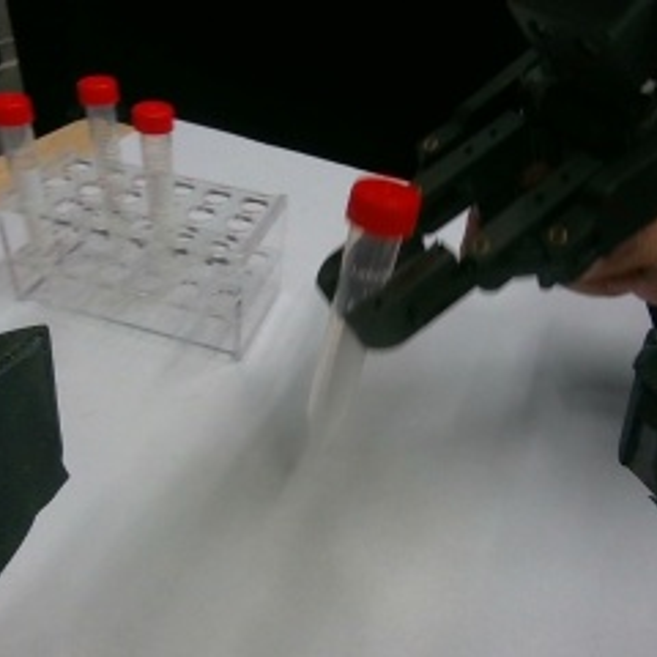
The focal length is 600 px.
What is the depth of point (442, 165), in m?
0.214
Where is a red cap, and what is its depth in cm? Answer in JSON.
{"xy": [384, 209], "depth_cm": 17.3}
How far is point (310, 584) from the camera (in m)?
0.254
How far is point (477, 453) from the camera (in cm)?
31.6
